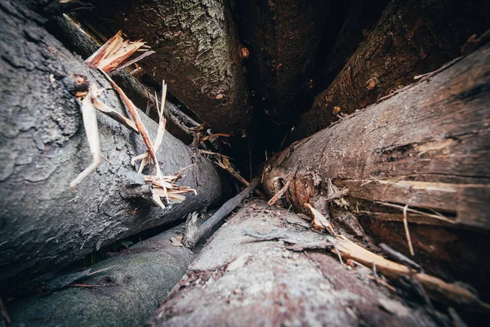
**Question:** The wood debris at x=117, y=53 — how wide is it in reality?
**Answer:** 8.5cm

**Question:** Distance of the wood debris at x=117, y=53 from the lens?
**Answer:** 53.1cm

